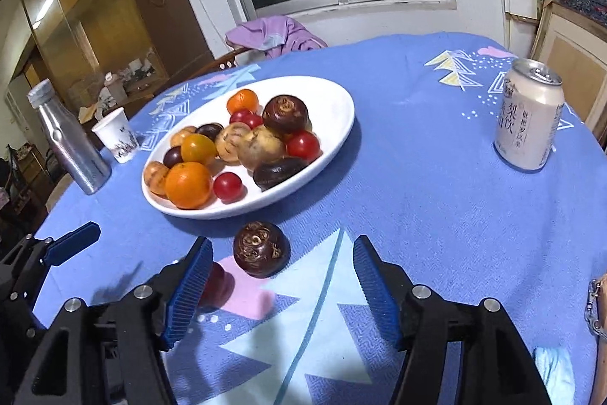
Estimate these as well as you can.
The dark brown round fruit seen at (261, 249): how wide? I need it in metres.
0.041 m.
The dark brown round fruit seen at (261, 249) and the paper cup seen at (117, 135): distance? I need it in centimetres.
36.7 cm.
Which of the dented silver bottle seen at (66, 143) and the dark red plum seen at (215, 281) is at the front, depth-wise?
The dark red plum.
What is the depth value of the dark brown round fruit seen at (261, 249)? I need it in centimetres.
17.8 cm.
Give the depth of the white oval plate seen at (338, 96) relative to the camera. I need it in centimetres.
28.9 cm.
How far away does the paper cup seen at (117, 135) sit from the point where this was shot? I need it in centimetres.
38.7 cm.
